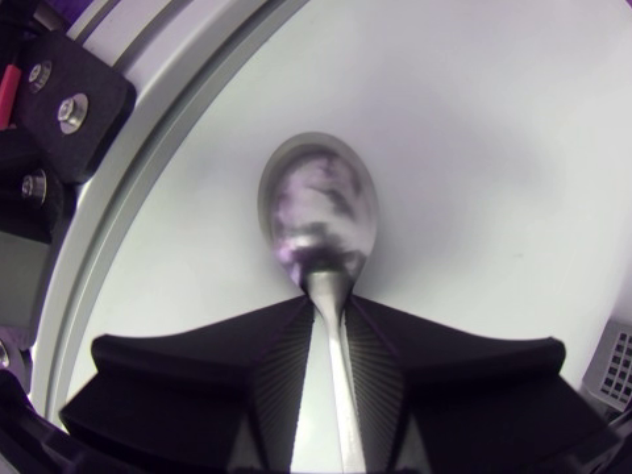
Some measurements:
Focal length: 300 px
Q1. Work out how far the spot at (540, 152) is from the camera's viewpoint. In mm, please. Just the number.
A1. 115

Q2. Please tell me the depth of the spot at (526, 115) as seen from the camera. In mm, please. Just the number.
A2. 114

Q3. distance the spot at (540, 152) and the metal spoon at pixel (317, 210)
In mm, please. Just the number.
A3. 118

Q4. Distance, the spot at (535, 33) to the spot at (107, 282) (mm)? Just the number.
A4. 274

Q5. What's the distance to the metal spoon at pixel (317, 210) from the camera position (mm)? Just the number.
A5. 96

